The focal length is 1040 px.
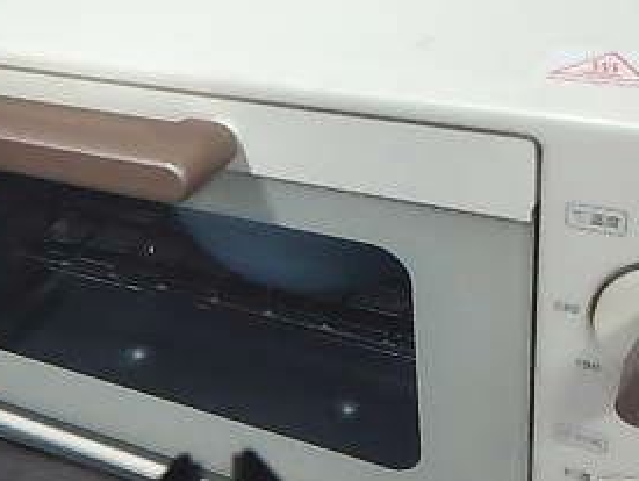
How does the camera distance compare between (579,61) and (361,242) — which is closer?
(579,61)

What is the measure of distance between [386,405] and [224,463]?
0.082 m

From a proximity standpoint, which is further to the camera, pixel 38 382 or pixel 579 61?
pixel 38 382

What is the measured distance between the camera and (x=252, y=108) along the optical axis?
275mm

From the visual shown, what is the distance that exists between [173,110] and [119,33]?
36 millimetres

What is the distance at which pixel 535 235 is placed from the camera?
261 mm

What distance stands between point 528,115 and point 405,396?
0.109 m

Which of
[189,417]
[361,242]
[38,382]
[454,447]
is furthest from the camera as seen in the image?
[38,382]

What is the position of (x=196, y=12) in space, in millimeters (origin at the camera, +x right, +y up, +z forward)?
(-37, 69, 312)

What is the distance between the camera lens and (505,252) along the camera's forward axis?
267mm

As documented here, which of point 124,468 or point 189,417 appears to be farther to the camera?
point 124,468

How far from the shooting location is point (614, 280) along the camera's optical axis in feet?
0.835

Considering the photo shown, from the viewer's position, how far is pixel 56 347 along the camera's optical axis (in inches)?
15.42

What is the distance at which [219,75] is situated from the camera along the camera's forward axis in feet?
0.906

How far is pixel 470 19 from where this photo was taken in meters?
0.289

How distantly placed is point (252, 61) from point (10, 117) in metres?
0.075

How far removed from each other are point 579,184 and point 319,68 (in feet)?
0.237

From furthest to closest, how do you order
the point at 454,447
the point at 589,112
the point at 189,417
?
1. the point at 189,417
2. the point at 454,447
3. the point at 589,112

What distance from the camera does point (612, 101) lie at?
243 millimetres

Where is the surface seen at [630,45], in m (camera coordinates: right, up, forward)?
(0.075, 0.048, 0.266)

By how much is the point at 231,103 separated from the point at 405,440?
12.2cm

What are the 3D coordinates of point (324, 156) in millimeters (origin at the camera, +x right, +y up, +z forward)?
(1, 22, 274)

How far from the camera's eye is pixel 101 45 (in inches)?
11.79
